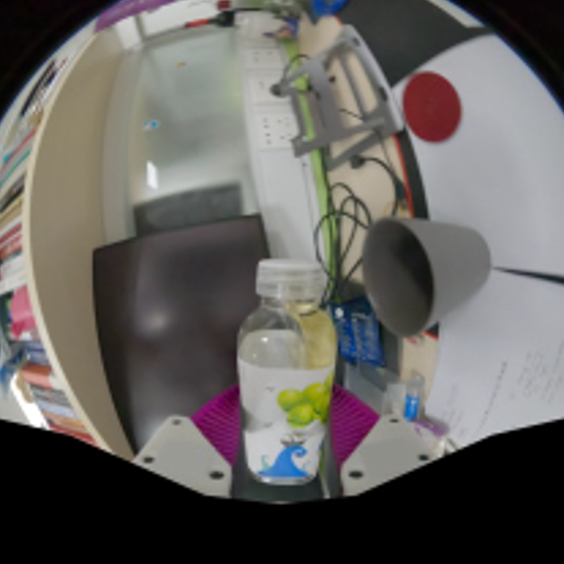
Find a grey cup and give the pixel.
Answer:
(426, 262)

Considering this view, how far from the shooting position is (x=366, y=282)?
18.5 centimetres

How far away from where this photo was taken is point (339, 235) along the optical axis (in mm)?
429

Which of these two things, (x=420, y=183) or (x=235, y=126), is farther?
(x=235, y=126)

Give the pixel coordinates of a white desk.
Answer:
[508, 366]

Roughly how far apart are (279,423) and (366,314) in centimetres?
25.7

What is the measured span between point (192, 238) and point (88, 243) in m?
0.20

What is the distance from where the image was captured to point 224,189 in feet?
1.42

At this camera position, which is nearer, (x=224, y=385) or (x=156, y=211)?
(x=224, y=385)

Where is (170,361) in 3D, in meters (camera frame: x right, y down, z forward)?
(-0.171, 0.120, 0.321)

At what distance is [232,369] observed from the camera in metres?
0.34

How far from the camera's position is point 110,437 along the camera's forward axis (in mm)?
231

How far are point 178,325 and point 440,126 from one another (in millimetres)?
420

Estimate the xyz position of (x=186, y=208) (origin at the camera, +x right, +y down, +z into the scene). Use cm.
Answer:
(-18.5, -14.4, 42.2)

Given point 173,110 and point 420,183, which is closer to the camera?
point 420,183

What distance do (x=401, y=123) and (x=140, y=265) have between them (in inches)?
16.53

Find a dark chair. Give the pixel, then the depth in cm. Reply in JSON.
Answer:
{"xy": [181, 311], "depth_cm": 33.7}

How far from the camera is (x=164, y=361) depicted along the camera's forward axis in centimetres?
32.0

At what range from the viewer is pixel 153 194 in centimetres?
40.1

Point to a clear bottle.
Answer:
(287, 366)

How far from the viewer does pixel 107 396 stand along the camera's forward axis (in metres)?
0.28
